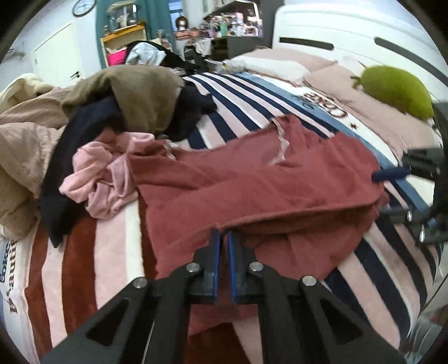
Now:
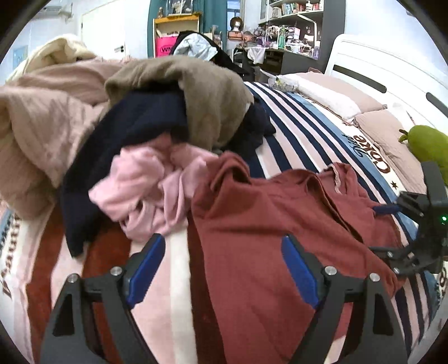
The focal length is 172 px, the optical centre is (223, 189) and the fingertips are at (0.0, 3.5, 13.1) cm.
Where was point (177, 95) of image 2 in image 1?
[112, 97]
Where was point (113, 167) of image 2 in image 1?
[73, 163]
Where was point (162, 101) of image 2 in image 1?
[101, 104]
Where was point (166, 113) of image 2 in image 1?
[105, 112]
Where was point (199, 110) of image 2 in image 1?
[128, 102]
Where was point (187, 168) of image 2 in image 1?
[127, 150]
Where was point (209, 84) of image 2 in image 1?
[133, 80]
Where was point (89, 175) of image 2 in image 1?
[60, 179]
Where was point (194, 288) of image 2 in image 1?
[144, 244]
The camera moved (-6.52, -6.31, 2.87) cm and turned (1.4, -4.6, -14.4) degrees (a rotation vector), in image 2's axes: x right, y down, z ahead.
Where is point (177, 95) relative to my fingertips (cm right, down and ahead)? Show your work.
In image 1: (112, 97)
Lens distortion: too large to triangulate
Depth ~ 19.9 cm
Right of the camera ~ -6.1 cm
Down from the camera ~ -12.5 cm
Offset = (right, down, depth) - fingertips = (-6.1, -12.5, 19.9) - (0.0, 3.5, 13.1) = (-6.1, -16.0, 6.8) cm
Between the fingers? no
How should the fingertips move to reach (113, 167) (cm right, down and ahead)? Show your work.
In image 1: (73, 163)
Lens distortion: too large to triangulate
Depth ~ 17.7 cm
Right of the camera ~ -13.4 cm
Down from the camera ~ -2.7 cm
Offset = (right, down, depth) - fingertips = (-13.4, -2.7, 17.7) - (0.0, 3.5, 13.1) = (-13.4, -6.2, 4.6) cm
Between the fingers? no
